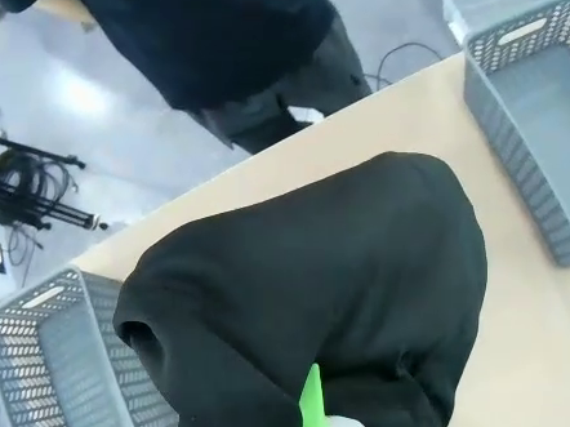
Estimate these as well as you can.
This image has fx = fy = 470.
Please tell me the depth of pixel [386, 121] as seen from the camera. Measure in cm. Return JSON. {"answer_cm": 62.0}
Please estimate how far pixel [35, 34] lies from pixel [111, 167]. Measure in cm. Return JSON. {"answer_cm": 104.8}
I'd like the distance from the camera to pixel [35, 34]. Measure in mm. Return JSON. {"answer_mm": 2108}
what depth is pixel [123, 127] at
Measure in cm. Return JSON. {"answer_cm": 180.8}
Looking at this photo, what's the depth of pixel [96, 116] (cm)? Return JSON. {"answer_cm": 185.8}
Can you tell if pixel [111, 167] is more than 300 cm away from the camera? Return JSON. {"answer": false}
